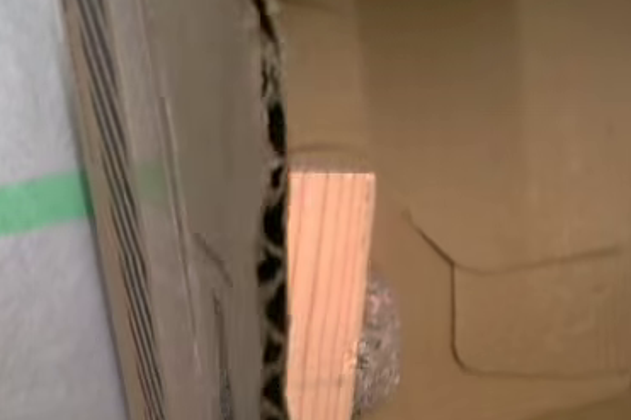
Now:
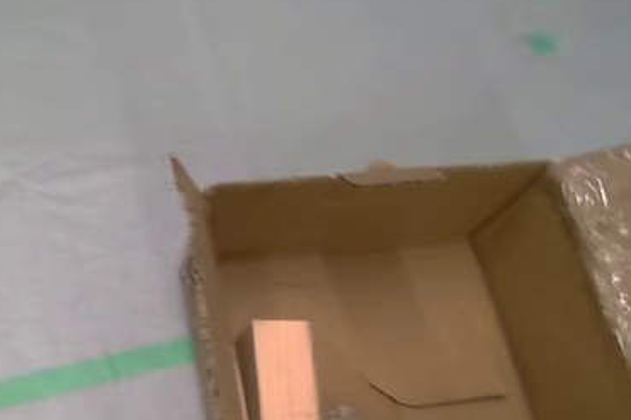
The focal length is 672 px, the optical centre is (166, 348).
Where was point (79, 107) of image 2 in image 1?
out of view
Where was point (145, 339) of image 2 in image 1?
out of view
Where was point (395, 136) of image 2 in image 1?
out of view
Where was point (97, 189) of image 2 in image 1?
out of view
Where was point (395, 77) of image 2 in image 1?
out of view
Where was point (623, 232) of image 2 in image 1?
out of view
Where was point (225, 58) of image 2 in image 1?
out of view
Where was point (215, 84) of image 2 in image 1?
out of view
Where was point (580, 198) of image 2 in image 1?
out of view
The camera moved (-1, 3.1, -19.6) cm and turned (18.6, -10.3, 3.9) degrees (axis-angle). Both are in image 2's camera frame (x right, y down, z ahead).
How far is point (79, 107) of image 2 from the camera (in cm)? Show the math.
Match in image 1: out of view, so can't triangulate
Depth ≈ 52.6 cm
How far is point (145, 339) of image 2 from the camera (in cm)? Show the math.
Match in image 1: out of view, so can't triangulate
Depth ≈ 47.0 cm
